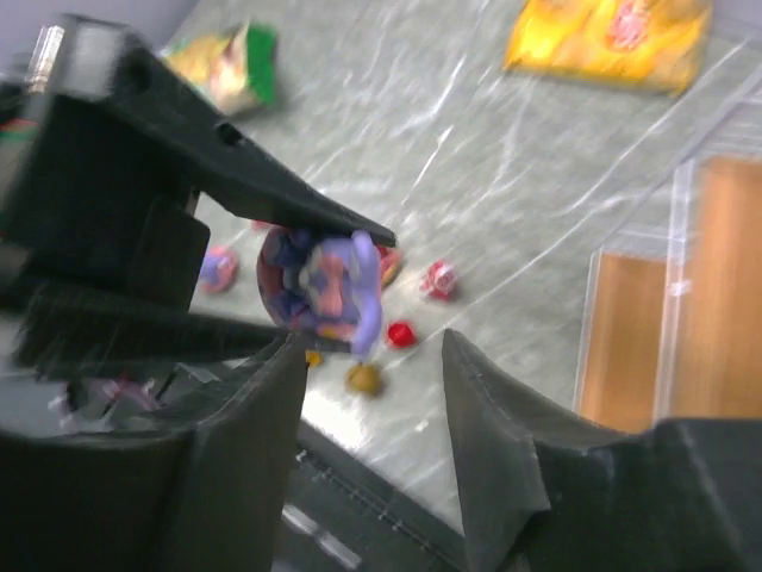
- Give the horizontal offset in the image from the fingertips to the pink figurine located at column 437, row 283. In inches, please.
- Maybe 2.3in right.
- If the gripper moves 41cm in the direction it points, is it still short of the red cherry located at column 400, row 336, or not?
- No
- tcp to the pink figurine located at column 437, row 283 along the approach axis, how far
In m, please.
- 0.268m ahead.
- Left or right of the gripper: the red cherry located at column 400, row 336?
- Right for the red cherry located at column 400, row 336.
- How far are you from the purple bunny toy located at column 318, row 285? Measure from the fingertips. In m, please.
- I estimate 0.040m.
